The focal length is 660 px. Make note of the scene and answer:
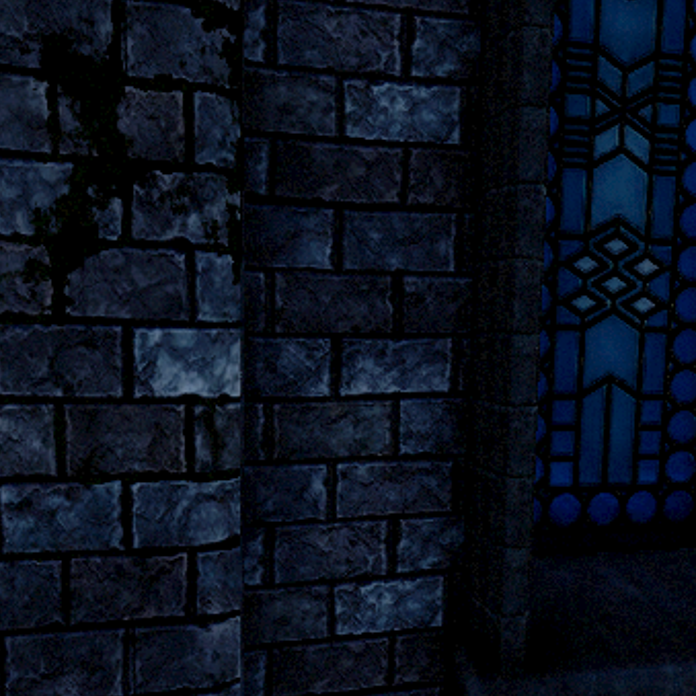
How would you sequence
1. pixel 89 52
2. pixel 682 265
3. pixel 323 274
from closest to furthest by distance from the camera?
pixel 89 52 → pixel 323 274 → pixel 682 265

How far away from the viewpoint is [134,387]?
1639 mm

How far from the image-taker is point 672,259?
2.55 metres

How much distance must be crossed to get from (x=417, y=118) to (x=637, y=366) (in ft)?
4.41

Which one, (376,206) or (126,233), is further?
(376,206)

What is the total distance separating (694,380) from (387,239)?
1.51 m

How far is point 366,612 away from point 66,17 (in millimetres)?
1756

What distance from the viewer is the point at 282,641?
1.98 metres

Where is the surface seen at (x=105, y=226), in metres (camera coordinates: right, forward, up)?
(-0.55, 1.62, 0.28)

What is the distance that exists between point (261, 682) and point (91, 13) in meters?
1.84

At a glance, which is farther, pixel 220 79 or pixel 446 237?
pixel 446 237

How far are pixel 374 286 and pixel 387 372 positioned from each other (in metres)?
0.26

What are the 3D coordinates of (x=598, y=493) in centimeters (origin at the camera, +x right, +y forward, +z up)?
(102, 254, -59)

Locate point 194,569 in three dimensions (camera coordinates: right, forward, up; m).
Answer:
(-0.38, 1.67, -0.56)

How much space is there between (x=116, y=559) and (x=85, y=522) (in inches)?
4.6

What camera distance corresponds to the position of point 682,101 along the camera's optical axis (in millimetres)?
2529

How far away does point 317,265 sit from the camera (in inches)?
77.2

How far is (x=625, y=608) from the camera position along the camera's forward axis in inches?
83.1

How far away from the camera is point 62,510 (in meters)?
1.63

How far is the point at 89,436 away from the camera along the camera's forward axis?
1632 mm

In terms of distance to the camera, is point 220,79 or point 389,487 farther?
point 389,487

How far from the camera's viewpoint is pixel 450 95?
198 centimetres

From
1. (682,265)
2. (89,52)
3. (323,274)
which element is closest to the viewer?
(89,52)
